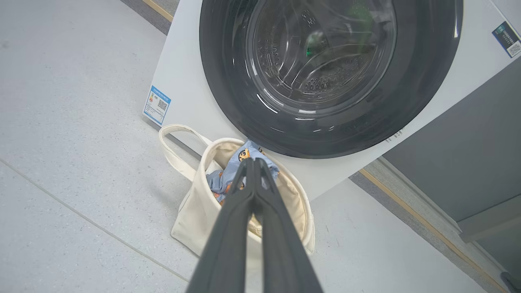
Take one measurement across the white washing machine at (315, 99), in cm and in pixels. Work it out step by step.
True size: about 84.4 cm
Endpoints: (146, 99), (460, 99)
Apparent size = 460 - 146 = 314 px
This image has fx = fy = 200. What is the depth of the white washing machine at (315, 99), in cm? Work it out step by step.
Distance from the camera = focal length * true size / apparent size = 200 * 84.4 / 314 = 53.8 cm
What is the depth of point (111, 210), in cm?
47.1
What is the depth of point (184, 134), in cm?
67.0
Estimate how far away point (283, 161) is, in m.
0.63
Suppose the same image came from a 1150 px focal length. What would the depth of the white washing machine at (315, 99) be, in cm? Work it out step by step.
Distance from the camera = focal length * true size / apparent size = 1150 * 84.4 / 314 = 309.1 cm
